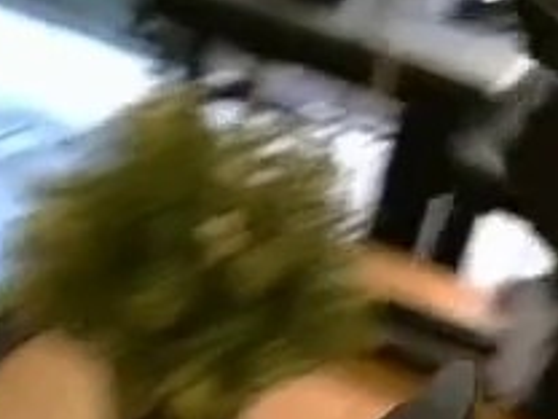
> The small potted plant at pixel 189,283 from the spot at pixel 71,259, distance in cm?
5.6
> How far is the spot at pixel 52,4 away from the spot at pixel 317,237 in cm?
333.2
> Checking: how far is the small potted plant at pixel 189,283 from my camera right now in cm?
41.2
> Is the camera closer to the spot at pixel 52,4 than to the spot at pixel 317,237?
nope
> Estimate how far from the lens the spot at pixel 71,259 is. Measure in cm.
42.7
